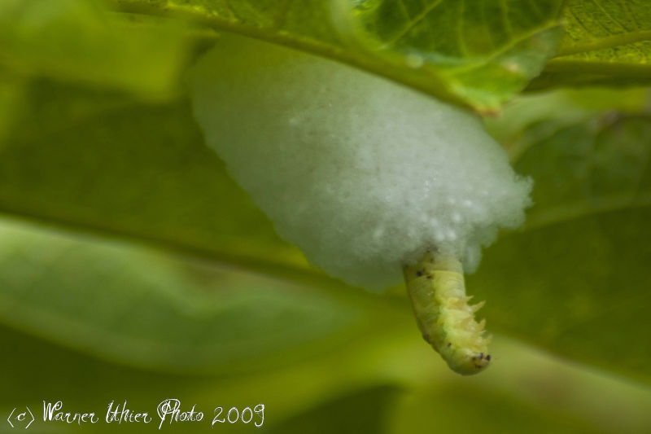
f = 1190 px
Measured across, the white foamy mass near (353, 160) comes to 0.8 inches.
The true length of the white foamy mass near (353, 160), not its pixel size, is 1.4 inches.
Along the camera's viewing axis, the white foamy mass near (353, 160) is 4.7 inches out.
